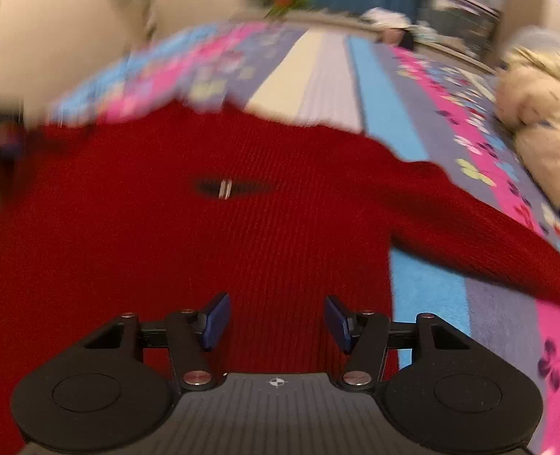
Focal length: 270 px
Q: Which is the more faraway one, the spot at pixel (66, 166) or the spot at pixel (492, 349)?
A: The spot at pixel (66, 166)
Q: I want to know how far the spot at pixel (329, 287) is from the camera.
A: 19.3 cm
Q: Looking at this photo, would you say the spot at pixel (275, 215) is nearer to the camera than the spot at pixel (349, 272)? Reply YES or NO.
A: NO
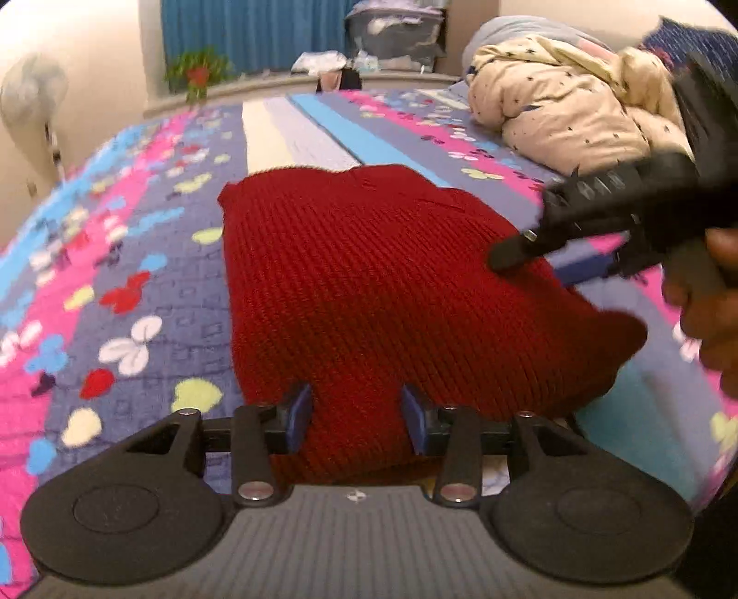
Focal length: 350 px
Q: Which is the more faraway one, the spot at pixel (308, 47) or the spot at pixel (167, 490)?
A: The spot at pixel (308, 47)
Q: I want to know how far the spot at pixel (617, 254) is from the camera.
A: 18.3 cm
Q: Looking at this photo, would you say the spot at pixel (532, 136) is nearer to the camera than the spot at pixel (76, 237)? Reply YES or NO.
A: NO
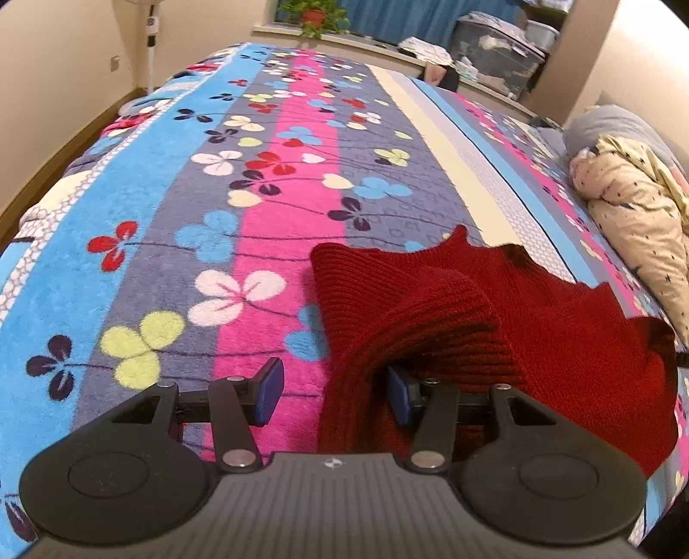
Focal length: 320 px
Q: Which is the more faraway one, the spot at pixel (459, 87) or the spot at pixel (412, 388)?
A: The spot at pixel (459, 87)
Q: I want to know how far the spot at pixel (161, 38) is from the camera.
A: 120.7 cm
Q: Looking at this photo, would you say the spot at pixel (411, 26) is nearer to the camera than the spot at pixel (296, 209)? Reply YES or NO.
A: NO
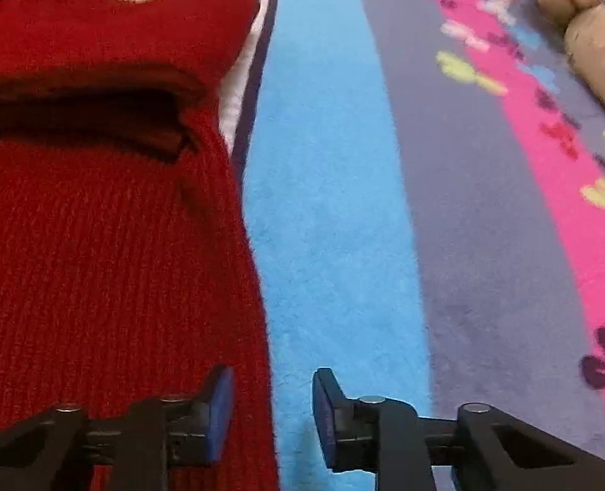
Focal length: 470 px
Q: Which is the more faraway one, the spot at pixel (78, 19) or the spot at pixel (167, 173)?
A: The spot at pixel (78, 19)
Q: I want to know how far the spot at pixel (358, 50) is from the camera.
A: 41.3 cm
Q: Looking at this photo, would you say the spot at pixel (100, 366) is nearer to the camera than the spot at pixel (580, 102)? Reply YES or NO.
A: YES
